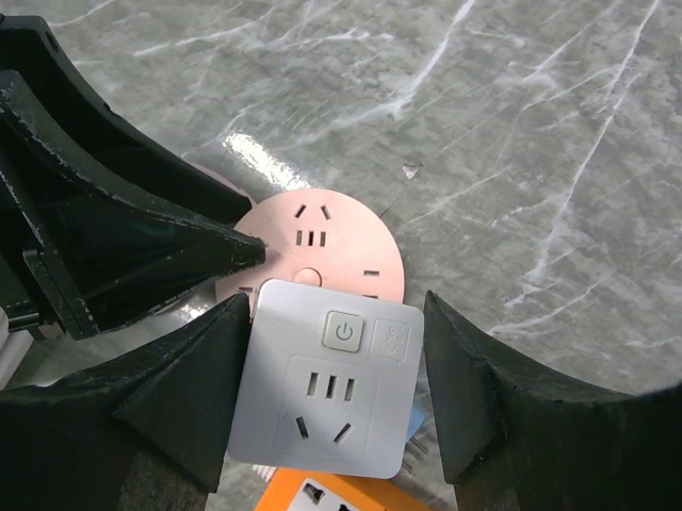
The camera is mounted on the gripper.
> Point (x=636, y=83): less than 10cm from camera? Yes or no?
No.
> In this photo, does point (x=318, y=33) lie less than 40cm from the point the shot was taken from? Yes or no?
Yes.
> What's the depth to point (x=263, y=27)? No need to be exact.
About 27cm.
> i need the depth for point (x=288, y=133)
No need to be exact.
About 26cm.
